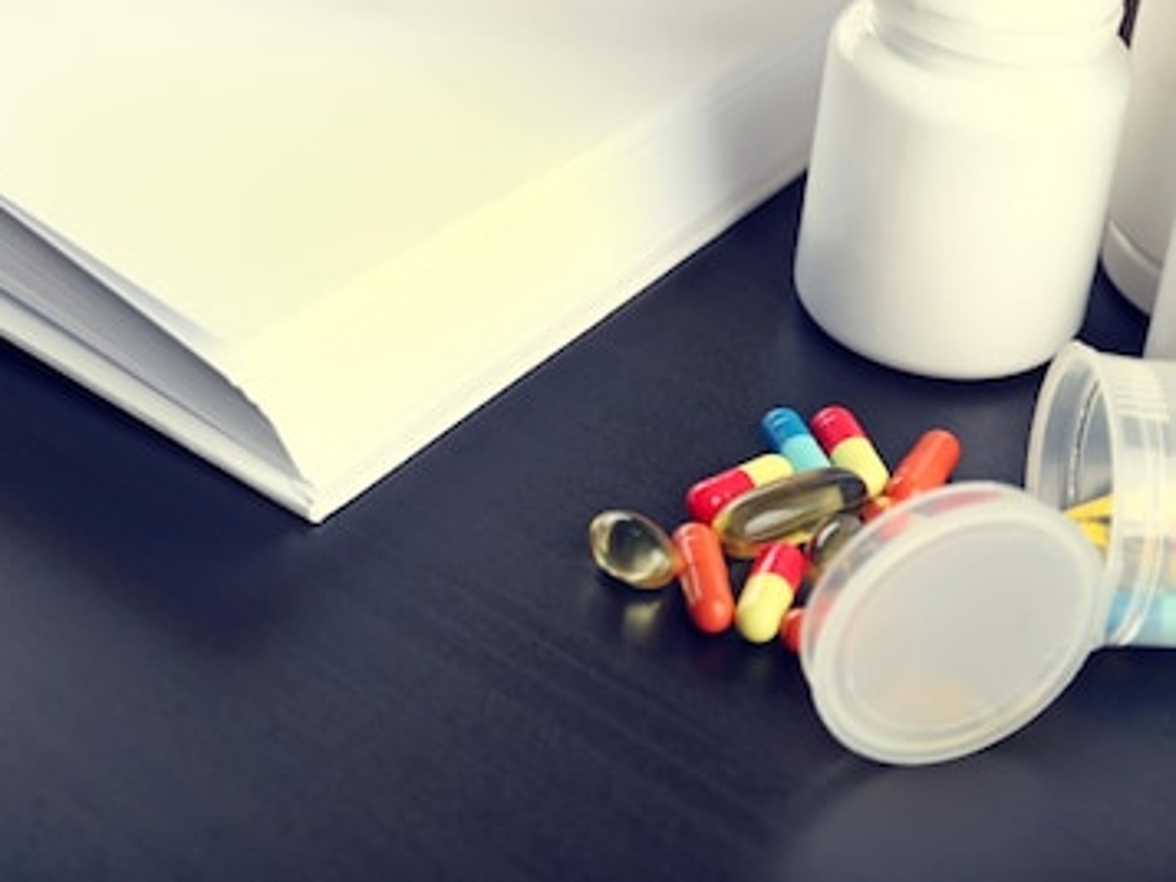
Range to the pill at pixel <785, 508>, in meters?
around 0.667 m

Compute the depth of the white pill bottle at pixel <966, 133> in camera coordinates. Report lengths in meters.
around 0.692 m

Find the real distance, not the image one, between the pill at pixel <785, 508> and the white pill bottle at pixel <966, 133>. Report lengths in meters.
around 0.073 m

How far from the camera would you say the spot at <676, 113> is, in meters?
around 0.755 m

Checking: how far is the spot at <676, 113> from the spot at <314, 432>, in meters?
around 0.114 m

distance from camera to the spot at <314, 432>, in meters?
around 0.680 m

